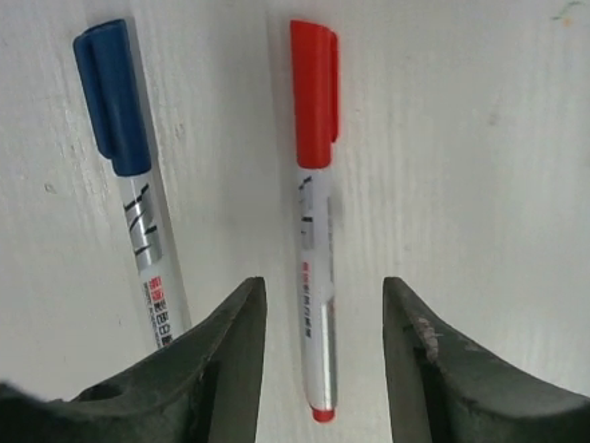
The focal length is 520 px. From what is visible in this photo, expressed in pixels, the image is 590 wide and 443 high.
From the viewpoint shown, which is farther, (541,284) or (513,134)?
(541,284)

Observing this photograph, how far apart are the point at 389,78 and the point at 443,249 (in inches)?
2.47

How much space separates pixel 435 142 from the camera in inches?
6.53

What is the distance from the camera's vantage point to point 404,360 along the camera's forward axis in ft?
0.318

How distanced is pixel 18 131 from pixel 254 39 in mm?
73

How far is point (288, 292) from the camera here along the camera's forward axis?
18.2 cm

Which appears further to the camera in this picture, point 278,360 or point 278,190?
point 278,360

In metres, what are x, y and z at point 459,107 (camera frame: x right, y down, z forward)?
(0.052, -0.036, 0.162)

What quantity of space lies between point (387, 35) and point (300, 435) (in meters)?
0.151

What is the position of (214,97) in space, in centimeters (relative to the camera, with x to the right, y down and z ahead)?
(-2.3, -3.6, 15.5)

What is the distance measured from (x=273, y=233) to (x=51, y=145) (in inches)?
2.79

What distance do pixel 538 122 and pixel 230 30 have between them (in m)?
0.102

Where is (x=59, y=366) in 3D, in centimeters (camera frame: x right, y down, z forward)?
(-8.0, 4.9, 18.3)

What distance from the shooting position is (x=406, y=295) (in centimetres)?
12.5

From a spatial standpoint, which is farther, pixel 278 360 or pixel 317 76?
pixel 278 360

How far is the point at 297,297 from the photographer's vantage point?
0.183m

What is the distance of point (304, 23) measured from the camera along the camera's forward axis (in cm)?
14.1

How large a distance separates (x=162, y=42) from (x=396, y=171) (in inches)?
3.17

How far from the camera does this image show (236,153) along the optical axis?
16.1 centimetres

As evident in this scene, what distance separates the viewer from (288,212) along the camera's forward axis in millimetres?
171

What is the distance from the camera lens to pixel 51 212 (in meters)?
0.163

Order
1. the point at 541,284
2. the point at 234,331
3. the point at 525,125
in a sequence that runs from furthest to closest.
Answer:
1. the point at 541,284
2. the point at 525,125
3. the point at 234,331

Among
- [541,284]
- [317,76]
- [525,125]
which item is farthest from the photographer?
[541,284]
